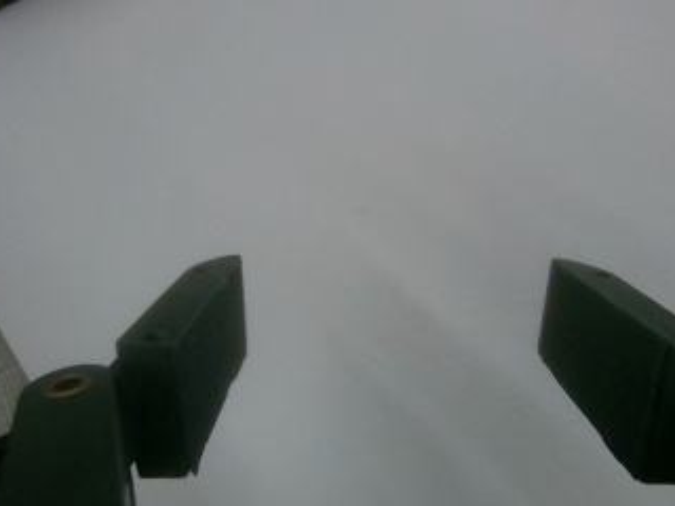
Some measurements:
Input: Estimate how far from the lens the point at [598, 205] is.
Output: 20.5 centimetres.
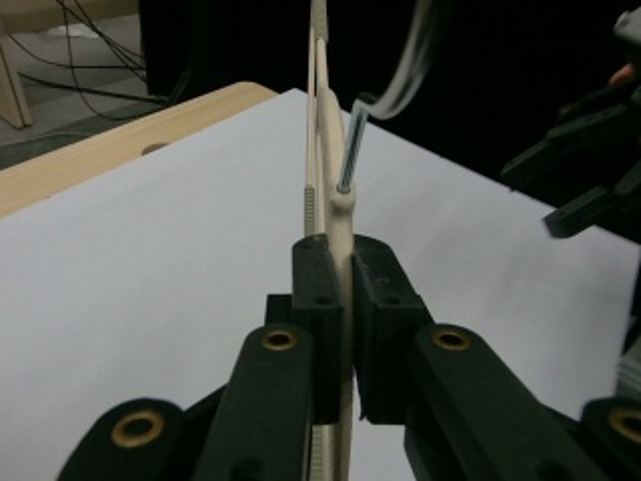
Input: Estimate how far from the lens the point at [297, 135] is.
Output: 56.6 centimetres.
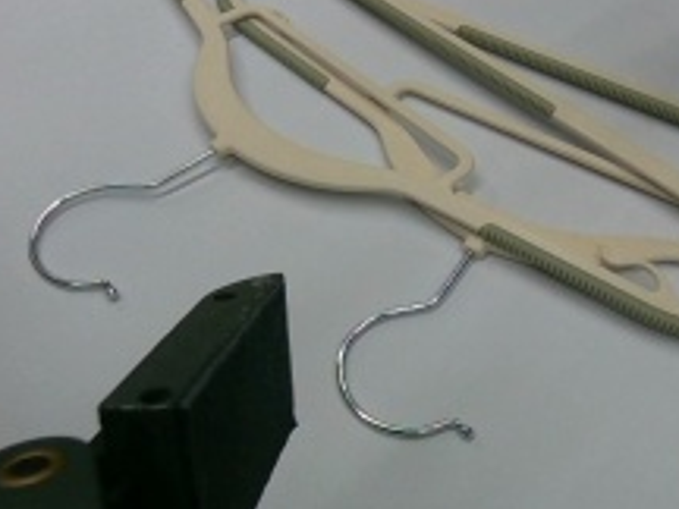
Input: Estimate how far from the lens the point at [614, 168] is.
Output: 28.0 centimetres.
